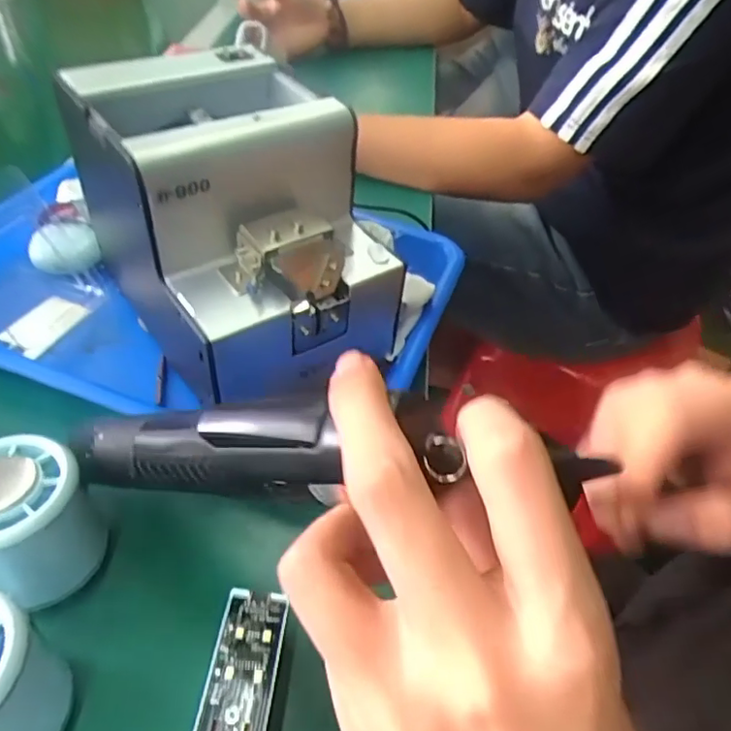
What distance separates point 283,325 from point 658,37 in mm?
410

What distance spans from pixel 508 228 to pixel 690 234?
188 millimetres

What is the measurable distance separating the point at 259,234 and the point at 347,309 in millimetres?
63

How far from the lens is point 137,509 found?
0.31 m

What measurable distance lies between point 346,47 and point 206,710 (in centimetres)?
81.4

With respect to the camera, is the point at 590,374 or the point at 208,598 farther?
the point at 590,374

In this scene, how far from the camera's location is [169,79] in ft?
1.08

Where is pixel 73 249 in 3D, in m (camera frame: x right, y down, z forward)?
(-0.200, -0.079, 0.404)

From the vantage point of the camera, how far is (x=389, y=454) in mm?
152

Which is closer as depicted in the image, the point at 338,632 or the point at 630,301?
the point at 338,632

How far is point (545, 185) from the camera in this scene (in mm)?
557

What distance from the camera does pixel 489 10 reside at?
0.84 metres

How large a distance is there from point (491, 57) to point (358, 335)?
137.3cm

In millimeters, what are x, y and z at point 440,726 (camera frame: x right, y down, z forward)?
(18, 87, 143)

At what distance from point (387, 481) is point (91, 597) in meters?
0.20

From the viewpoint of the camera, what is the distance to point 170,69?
0.34m

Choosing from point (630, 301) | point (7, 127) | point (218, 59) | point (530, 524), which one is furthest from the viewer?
point (7, 127)

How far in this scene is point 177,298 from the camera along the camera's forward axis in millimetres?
304

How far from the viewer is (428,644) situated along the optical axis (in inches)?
5.64

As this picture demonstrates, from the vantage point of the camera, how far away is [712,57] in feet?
1.61

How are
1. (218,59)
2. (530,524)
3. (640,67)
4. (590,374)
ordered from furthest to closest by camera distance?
(590,374) → (640,67) → (218,59) → (530,524)

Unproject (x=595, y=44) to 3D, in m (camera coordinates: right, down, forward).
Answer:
(0.193, -0.269, 0.493)
